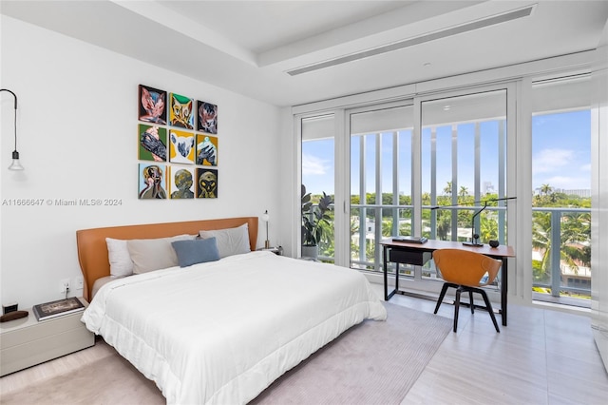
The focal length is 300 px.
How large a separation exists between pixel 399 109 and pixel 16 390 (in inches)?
186

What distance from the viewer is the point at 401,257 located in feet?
11.3

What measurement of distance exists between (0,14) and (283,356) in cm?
339

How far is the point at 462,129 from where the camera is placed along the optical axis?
3844 mm

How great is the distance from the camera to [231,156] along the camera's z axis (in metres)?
4.24

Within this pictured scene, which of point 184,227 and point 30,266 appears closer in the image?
point 30,266

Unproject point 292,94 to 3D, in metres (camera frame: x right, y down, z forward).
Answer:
(-0.17, -1.57, 4.40)

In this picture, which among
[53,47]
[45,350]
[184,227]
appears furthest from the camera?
[184,227]

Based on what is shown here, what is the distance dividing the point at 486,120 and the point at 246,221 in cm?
338

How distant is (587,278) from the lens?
11.6 feet

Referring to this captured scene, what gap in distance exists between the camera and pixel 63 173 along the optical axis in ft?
8.93

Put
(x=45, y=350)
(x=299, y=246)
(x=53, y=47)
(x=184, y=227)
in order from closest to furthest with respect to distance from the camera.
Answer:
(x=45, y=350), (x=53, y=47), (x=184, y=227), (x=299, y=246)

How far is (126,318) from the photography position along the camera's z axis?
2037 millimetres

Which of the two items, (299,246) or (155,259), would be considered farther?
(299,246)

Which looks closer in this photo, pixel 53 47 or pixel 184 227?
pixel 53 47

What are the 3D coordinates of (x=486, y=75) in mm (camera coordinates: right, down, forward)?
(2114, -1466, 3482)

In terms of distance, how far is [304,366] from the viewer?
2.22m

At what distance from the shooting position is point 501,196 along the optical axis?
3.61 meters

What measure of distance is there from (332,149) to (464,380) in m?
3.53

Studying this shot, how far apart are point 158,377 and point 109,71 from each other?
2866mm

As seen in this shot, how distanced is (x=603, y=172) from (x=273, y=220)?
3.90m

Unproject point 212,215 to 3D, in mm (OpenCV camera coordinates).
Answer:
(-1219, 170, 4004)

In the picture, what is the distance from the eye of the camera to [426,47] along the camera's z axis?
2.91 metres
